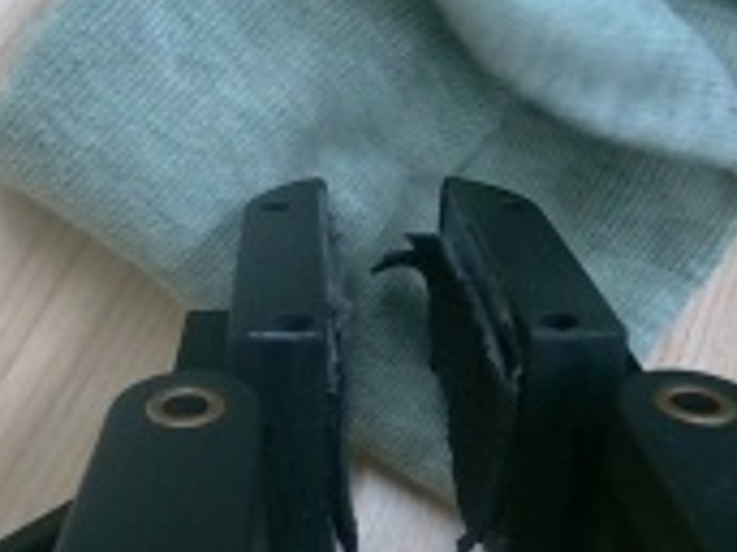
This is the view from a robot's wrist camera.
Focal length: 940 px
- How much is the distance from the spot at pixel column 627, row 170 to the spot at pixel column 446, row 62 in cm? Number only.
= 2.1
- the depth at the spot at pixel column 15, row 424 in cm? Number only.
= 10.3
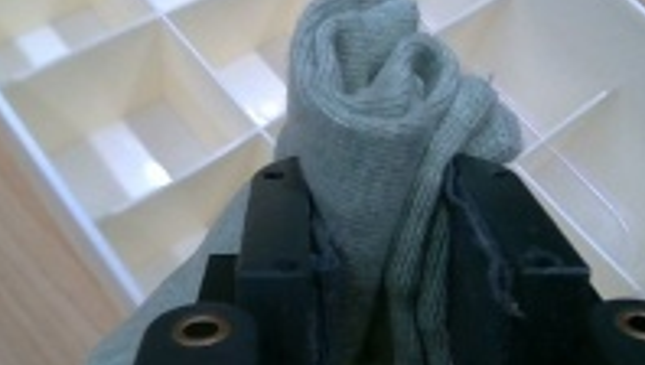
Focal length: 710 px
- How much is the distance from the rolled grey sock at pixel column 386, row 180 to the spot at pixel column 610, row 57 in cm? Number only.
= 20.1
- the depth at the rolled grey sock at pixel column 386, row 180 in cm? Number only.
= 9.3
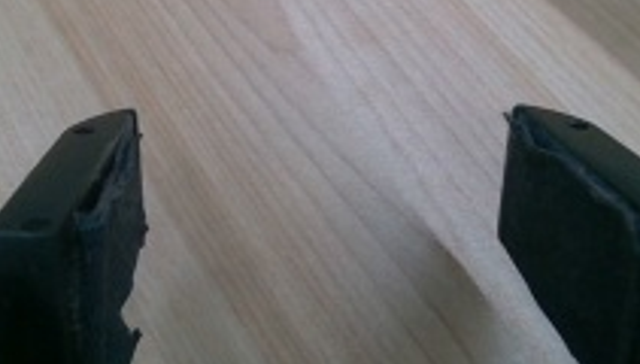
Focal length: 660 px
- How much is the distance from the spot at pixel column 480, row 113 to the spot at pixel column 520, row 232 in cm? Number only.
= 4.4
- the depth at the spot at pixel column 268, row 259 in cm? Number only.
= 11.7
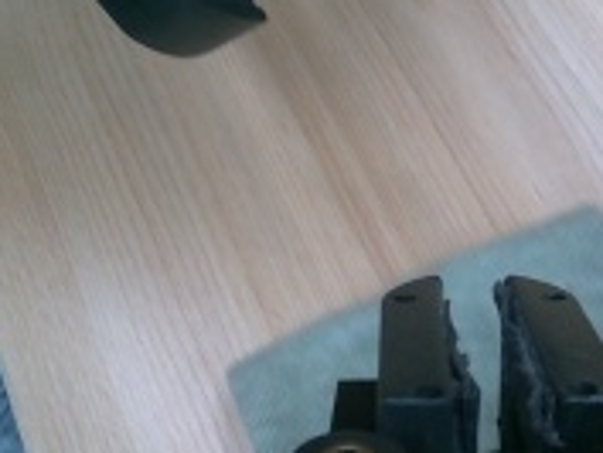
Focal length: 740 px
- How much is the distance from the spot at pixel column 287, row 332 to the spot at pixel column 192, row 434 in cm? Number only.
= 2.9
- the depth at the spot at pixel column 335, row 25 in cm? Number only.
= 19.1
